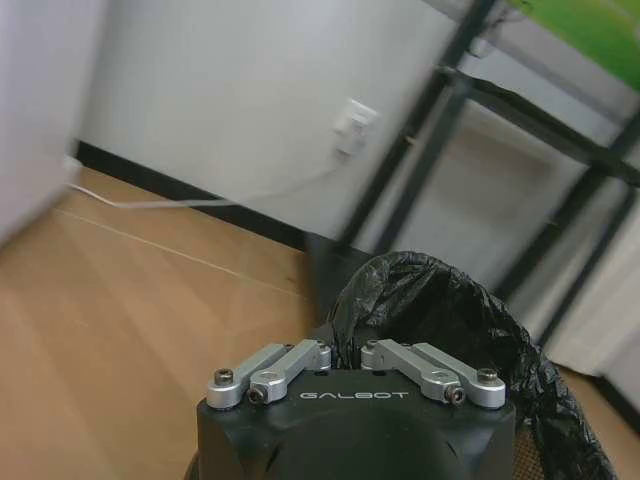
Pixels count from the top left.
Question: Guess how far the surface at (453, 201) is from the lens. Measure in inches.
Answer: 43.7in.

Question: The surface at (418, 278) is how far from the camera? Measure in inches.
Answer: 10.9in.

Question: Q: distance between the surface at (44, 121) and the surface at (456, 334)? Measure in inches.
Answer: 24.9in.

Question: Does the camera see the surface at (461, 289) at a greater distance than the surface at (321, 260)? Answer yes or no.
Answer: No.

